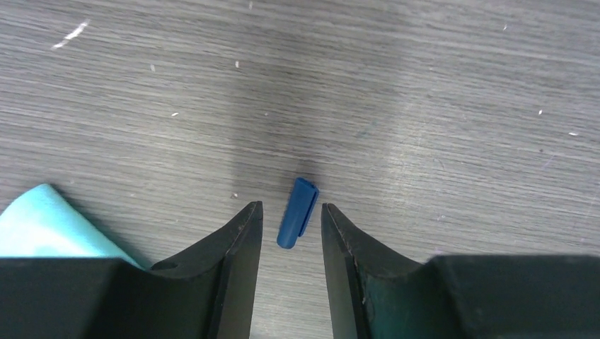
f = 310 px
small blue plastic cap position in the image	column 298, row 210
distance between the point at column 49, row 16 and the point at column 423, row 111	190 mm.
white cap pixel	Not in view.
